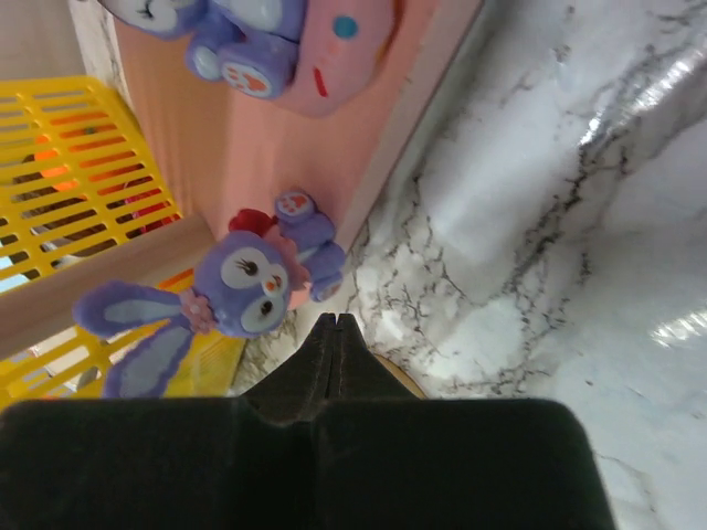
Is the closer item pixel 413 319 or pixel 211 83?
pixel 211 83

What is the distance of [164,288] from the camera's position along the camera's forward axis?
0.300m

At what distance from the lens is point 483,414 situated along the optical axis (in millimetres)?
33

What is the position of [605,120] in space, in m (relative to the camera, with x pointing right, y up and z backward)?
(0.060, 0.035, -0.103)

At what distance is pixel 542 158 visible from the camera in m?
0.119

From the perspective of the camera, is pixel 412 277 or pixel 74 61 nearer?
pixel 412 277

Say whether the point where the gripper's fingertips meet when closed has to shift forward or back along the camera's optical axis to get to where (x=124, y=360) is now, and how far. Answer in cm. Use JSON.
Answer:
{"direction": "back", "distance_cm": 2.6}

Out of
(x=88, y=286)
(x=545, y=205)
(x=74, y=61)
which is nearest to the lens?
(x=545, y=205)

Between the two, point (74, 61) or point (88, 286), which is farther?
point (74, 61)

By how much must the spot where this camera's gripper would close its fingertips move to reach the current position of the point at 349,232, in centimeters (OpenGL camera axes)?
(0.3, 3.3, -1.4)

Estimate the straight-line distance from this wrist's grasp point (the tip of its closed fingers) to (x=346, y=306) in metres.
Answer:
0.097

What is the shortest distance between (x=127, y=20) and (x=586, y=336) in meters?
0.151

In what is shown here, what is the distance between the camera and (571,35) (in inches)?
3.93

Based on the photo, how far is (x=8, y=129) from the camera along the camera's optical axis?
314 mm

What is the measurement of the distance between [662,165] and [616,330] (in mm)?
51

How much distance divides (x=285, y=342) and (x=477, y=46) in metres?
0.282

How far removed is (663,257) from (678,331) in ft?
0.072

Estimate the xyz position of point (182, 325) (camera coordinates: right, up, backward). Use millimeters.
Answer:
(-53, -18, -131)

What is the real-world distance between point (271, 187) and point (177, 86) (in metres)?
0.076

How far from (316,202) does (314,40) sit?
0.073m

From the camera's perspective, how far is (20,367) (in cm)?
24.0

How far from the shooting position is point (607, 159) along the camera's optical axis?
0.107 metres

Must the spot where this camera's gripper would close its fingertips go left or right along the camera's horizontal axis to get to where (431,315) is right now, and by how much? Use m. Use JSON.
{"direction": "right", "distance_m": 0.039}

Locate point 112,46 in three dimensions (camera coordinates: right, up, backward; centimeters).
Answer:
(-19.1, 17.2, -33.4)

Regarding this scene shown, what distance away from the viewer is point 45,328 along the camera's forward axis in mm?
211

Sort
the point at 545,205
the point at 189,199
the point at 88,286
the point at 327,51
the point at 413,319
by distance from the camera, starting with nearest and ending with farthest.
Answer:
the point at 327,51, the point at 545,205, the point at 413,319, the point at 88,286, the point at 189,199

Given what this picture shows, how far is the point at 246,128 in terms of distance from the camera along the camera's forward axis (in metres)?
0.174
